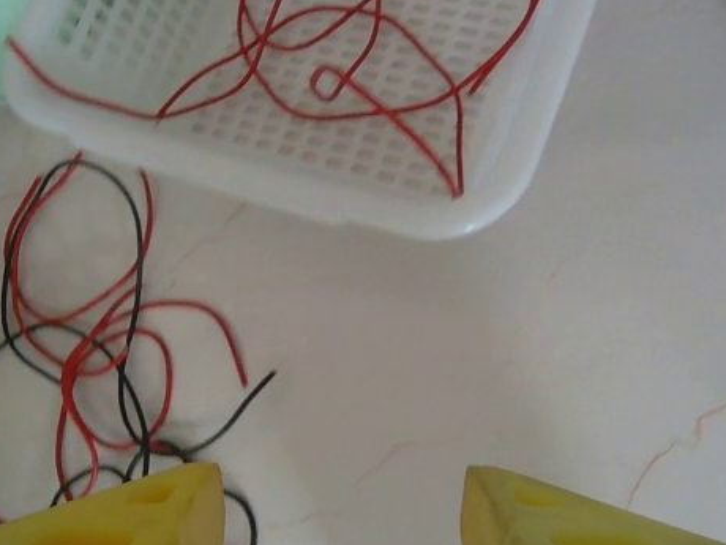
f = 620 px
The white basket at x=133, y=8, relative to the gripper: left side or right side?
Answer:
Left.
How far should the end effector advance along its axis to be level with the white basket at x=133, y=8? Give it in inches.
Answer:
12.2 inches.
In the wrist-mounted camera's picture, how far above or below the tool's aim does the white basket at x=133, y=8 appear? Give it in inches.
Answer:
1.9 inches up.
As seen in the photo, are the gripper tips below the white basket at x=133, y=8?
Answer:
Yes.
